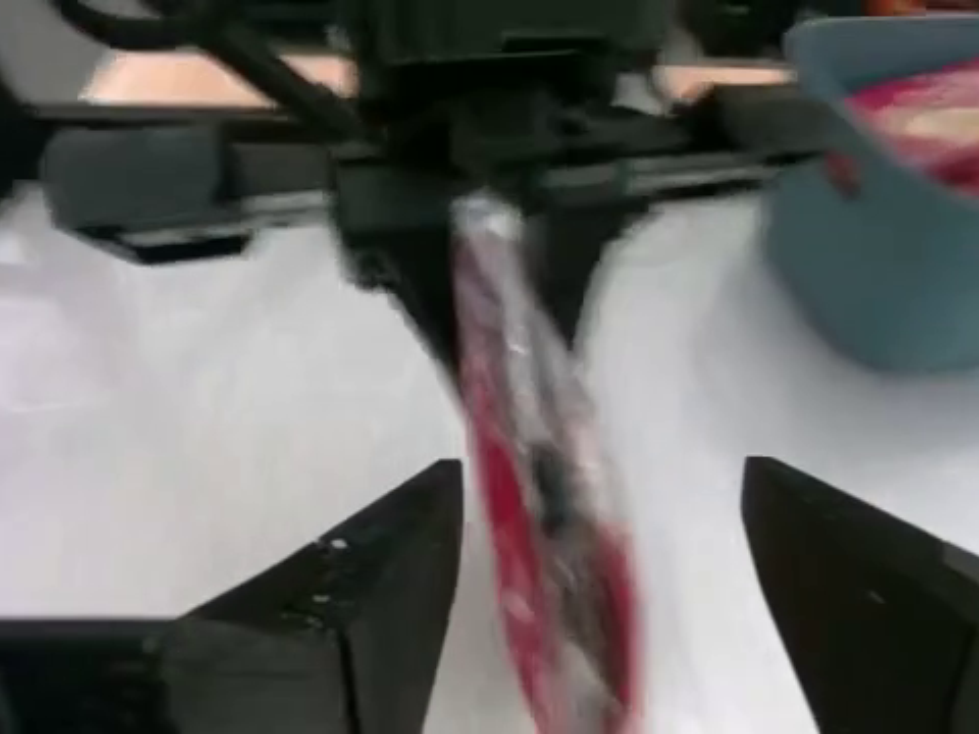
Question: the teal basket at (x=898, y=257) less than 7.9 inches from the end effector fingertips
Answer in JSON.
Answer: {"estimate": false}

